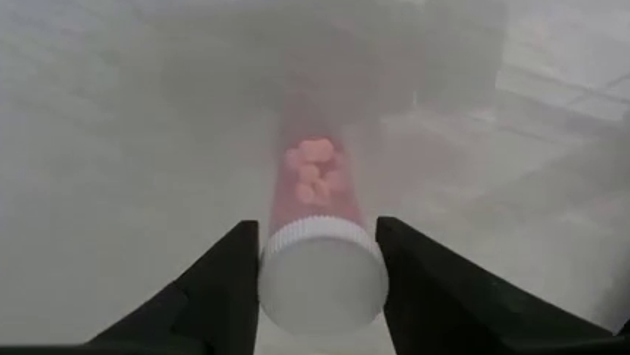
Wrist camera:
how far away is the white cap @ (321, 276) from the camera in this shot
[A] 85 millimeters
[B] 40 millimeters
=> [A] 85 millimeters
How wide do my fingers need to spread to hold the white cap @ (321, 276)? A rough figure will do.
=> 23 millimeters
